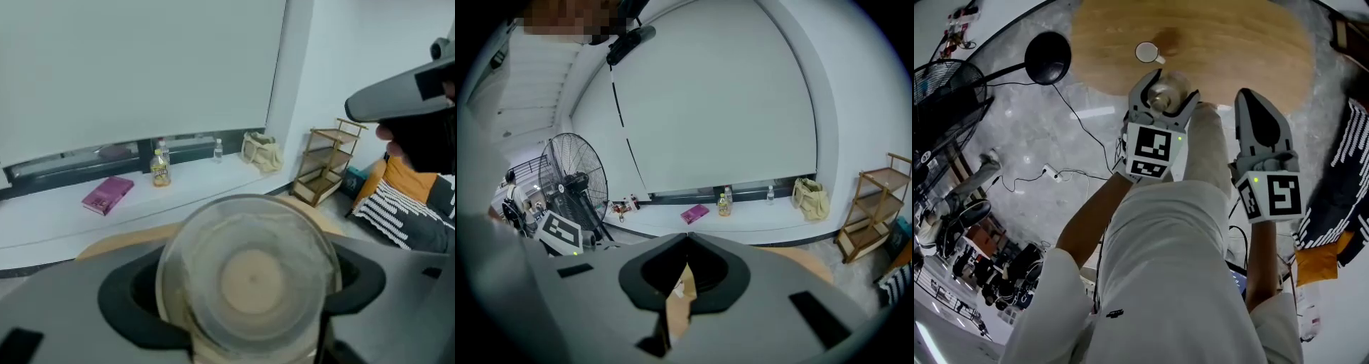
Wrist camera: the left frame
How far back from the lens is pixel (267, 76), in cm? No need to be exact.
about 91 centimeters
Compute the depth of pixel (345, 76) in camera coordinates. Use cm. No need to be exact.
about 108 centimeters
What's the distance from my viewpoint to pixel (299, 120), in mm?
about 1038 millimeters
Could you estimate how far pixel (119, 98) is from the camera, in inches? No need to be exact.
about 23 inches
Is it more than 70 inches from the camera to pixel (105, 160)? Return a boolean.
false
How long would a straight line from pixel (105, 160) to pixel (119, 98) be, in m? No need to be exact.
about 0.48 meters
